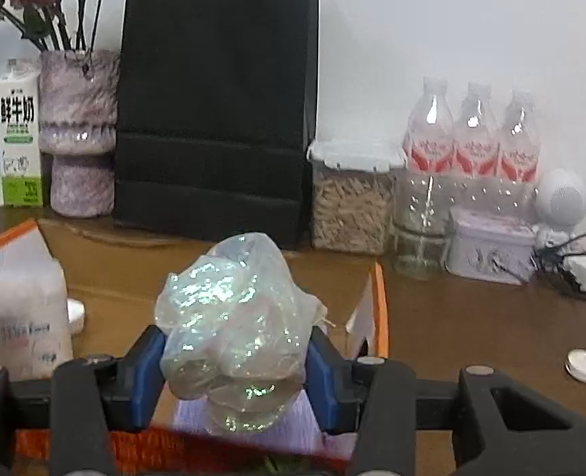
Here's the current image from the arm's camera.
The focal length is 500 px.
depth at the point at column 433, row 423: 96 millimetres
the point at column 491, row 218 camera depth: 597 millimetres
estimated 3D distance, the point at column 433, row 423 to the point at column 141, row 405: 59 millimetres
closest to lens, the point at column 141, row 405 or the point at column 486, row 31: the point at column 141, row 405
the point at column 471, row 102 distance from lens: 625 millimetres
